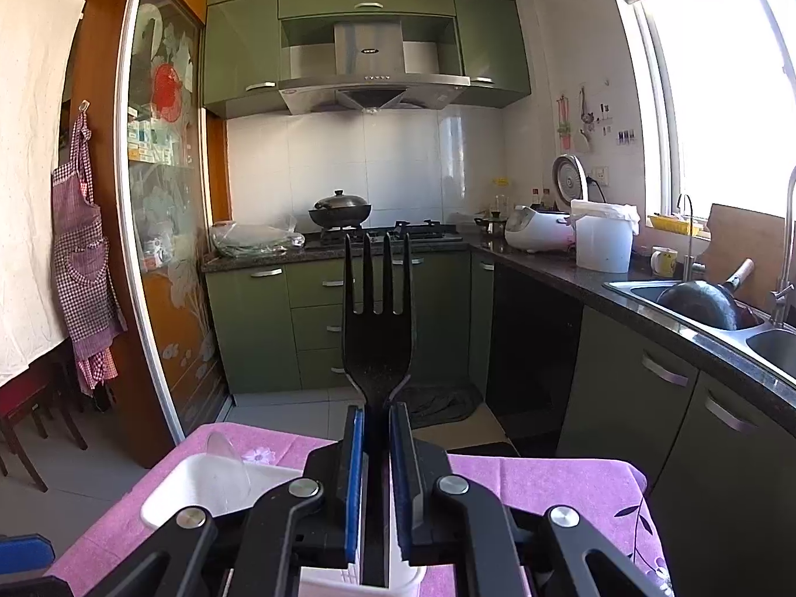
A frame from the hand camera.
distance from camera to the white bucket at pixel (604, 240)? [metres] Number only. 0.912
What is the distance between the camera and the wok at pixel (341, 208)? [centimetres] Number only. 165.3
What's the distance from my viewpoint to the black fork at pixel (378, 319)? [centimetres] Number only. 12.9
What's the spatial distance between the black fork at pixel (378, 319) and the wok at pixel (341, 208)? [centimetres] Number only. 163.6
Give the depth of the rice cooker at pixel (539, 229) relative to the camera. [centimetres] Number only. 119.4
